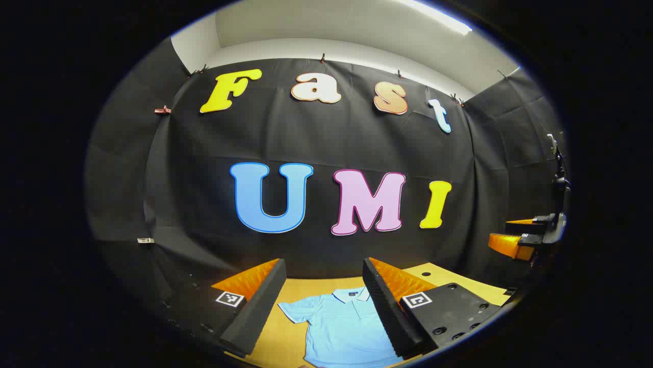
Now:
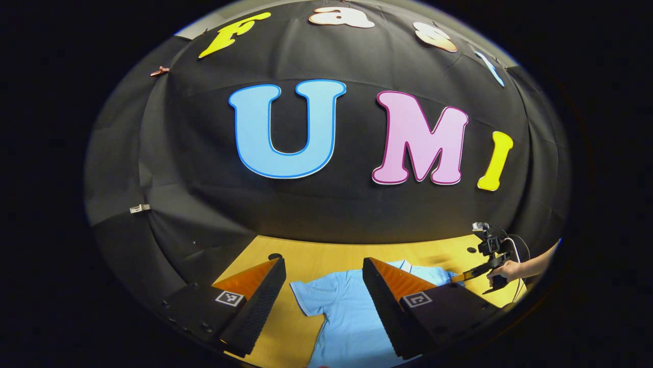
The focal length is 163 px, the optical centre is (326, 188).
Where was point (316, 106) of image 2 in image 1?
[292, 184]
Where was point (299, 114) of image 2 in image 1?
[281, 189]
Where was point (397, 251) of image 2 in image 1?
[358, 283]
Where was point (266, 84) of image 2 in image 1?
[258, 162]
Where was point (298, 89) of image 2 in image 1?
[281, 170]
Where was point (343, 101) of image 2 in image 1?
[310, 178]
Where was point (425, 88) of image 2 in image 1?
[370, 161]
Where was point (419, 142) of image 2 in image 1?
[364, 204]
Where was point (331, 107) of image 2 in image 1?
[302, 185]
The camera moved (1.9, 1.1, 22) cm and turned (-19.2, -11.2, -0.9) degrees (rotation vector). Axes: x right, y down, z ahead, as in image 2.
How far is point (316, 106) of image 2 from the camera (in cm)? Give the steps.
Match in image 1: (292, 184)
Lens distortion: too large to triangulate
Estimated depth ≈ 36.3 cm
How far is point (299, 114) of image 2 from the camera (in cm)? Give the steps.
Match in image 1: (281, 189)
Lens distortion: too large to triangulate
Estimated depth ≈ 37.7 cm
